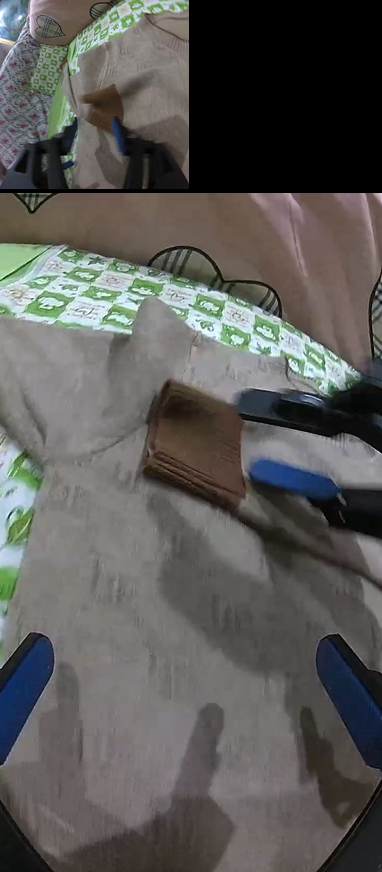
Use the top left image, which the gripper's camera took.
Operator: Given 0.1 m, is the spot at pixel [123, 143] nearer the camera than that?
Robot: yes
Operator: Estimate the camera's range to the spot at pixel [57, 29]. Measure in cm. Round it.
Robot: 35 cm
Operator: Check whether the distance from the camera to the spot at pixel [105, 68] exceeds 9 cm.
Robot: yes
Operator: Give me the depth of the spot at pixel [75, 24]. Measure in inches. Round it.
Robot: 12 in
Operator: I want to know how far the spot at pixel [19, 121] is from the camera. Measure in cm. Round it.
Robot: 43 cm
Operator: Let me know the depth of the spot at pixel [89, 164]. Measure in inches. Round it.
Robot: 6 in
